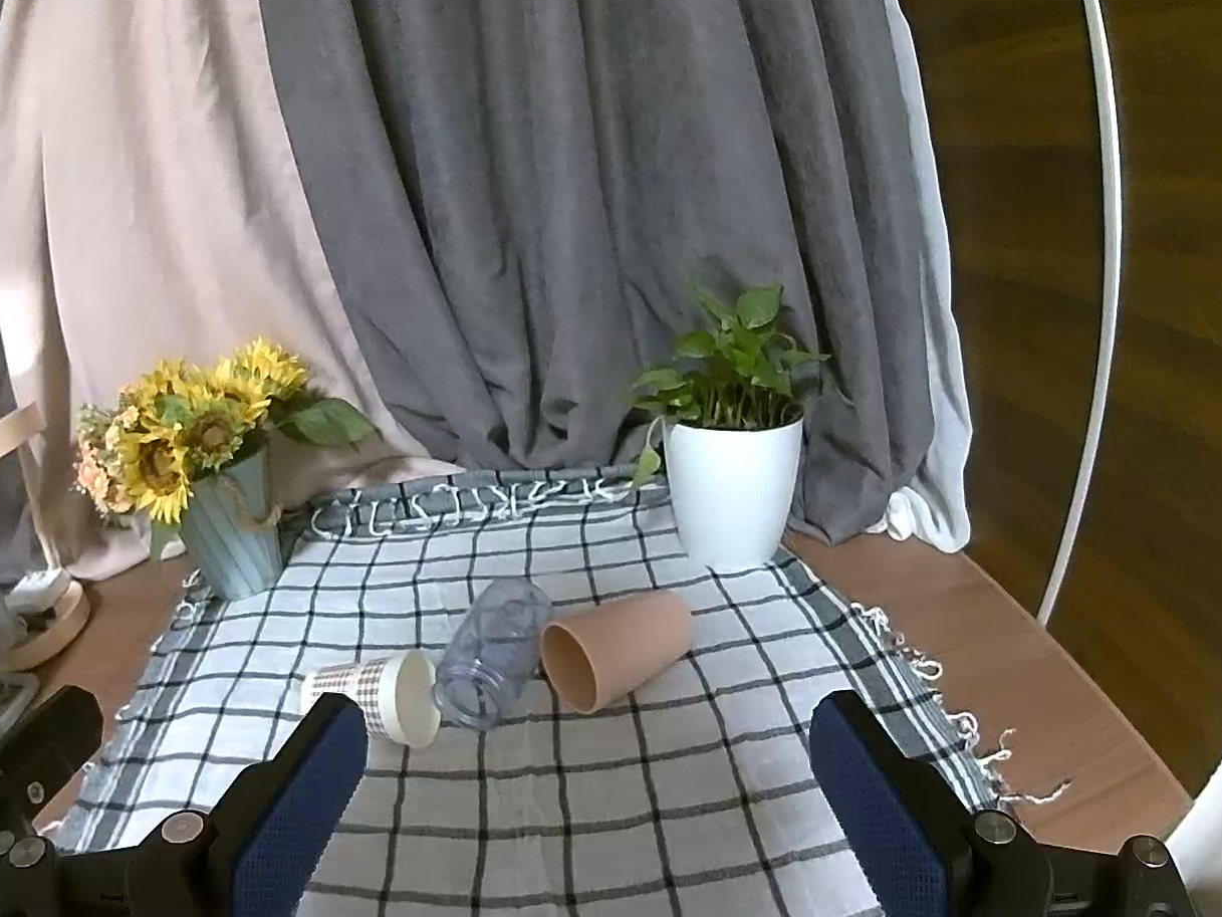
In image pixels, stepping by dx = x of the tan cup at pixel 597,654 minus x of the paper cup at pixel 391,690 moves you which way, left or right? right
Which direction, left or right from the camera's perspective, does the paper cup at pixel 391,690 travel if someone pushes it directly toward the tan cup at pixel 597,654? right
